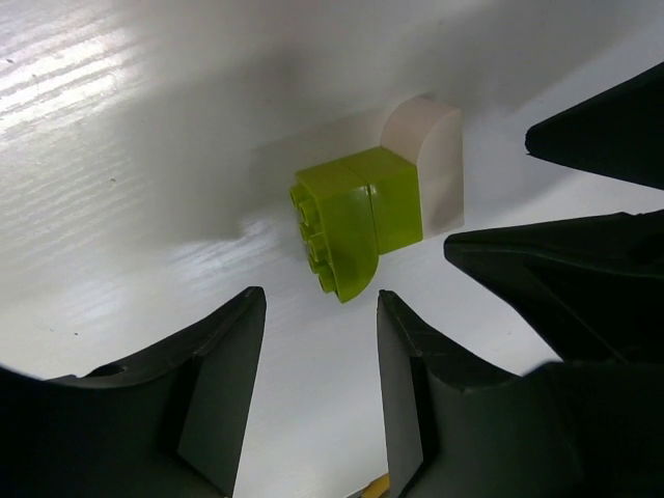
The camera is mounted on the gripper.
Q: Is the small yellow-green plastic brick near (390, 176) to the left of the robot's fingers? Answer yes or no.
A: no
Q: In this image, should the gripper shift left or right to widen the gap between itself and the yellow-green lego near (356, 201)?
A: left
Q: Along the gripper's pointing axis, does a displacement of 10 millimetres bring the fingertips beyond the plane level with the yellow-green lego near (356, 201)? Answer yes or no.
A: no
